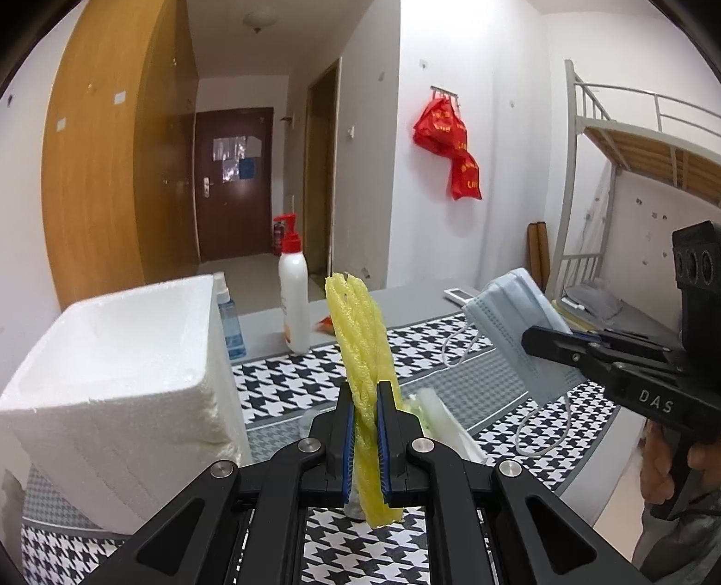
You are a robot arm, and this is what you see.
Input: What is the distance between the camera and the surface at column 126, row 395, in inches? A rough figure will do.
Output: Around 4 in.
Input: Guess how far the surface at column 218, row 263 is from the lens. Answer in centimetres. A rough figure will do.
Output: Looks like 336 cm.
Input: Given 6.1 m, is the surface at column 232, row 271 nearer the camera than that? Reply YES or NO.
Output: YES
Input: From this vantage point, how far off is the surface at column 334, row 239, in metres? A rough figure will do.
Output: I'd say 2.20 m.
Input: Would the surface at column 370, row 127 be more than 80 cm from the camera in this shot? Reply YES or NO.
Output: YES
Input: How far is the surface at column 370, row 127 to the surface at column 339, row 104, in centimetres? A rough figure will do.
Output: I get 57 cm.
